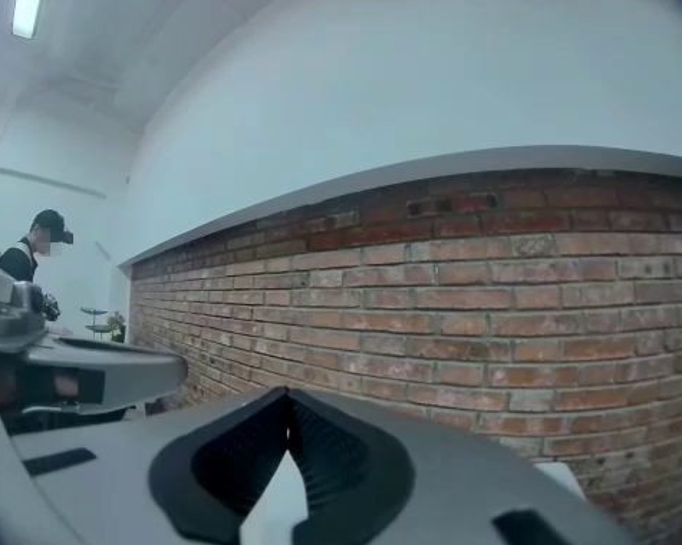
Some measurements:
Prompt: Straight-line distance, the spot at (452, 403) to the spot at (394, 393) in millimeters? A rough figure will do. Reply in plain English.
Response: Straight line: 146 millimeters.

Prompt: Estimate how far from the lens the spot at (276, 268) is. Measure in millimeters. A rough figure will do. Reply in plain English.
Response: Roughly 728 millimeters.

Prompt: Is the spot at (455, 237) located more distant from the camera compared to the spot at (178, 425)? Reply YES or NO.
Response: YES.

Prompt: How far into the scene is the spot at (452, 403), counting from the camera in millimeters? A rough figure will do. Reply in plain English.
Response: 460 millimeters or so.

Prompt: What's the camera's distance to the spot at (478, 372) in millimeters? A rough figure will do. Reply in plain English.
Response: It's 454 millimeters away.

Prompt: Estimate the distance from the camera to the spot at (394, 393). Measure in millimeters. A rough figure will do. Reply in plain English.
Response: I'd say 518 millimeters.

Prompt: If I'm looking through this camera, how far away is the spot at (274, 403) in millimeters? A rough figure will do. Reply in plain English.
Response: Close to 89 millimeters.

Prompt: Taking depth into account, what's the distance between the spot at (478, 372) and the spot at (276, 268) in millimeters? A rough figure will do. Reply in plain English.
Response: I get 659 millimeters.

